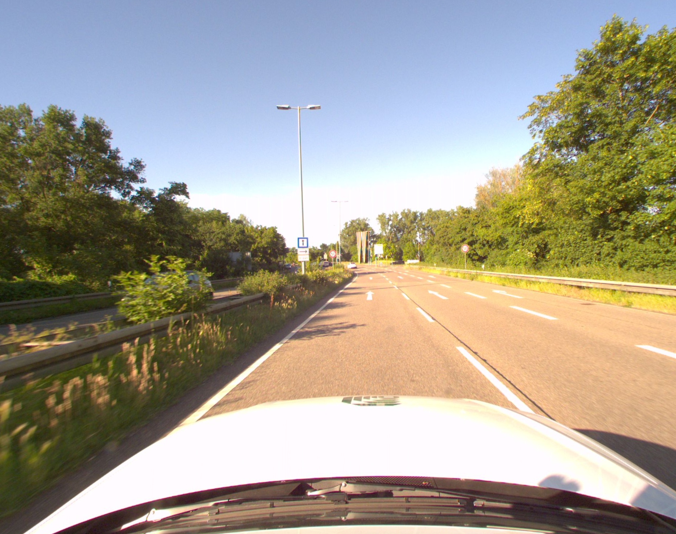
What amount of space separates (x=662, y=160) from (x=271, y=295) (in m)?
17.3

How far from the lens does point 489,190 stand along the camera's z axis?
2300 inches

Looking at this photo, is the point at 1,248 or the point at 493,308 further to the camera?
the point at 1,248

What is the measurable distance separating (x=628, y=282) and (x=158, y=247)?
3878 centimetres

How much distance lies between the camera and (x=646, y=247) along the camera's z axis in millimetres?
15450

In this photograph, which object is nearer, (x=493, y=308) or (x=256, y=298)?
(x=256, y=298)

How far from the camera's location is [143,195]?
38.2 m

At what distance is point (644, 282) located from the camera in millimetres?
10664

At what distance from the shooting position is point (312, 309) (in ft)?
40.4

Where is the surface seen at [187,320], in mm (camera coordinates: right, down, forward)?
(-2684, 961, 6607)

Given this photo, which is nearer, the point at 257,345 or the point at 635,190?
the point at 257,345

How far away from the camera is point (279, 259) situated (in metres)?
77.0

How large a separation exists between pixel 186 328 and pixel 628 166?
744 inches

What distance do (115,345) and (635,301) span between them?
13719 mm

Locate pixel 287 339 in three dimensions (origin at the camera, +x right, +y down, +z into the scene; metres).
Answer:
(-1.02, 1.49, 7.40)

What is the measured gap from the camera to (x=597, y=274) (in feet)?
46.3

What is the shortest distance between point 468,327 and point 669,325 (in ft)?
15.7

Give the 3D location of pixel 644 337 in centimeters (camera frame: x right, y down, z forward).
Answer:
(617, 139, 657)

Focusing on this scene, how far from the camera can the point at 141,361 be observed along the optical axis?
4.61m

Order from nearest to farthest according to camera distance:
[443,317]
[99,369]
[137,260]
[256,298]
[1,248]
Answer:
1. [99,369]
2. [443,317]
3. [256,298]
4. [1,248]
5. [137,260]

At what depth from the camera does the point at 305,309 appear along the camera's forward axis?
12.2m

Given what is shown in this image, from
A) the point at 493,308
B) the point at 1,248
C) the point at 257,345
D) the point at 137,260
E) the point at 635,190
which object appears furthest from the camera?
the point at 137,260

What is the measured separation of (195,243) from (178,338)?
7644 centimetres
